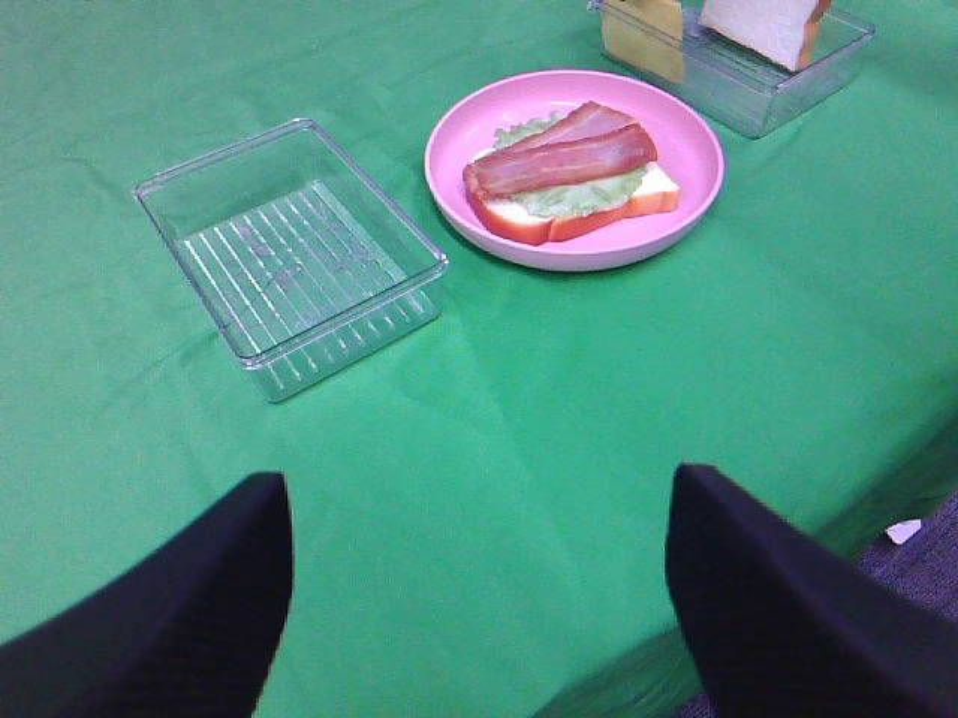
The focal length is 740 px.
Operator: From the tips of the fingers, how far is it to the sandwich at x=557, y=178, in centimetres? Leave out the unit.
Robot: 41.7
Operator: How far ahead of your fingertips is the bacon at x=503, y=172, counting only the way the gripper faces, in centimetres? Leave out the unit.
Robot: 41.9
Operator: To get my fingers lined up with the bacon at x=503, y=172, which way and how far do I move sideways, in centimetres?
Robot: right 2.5
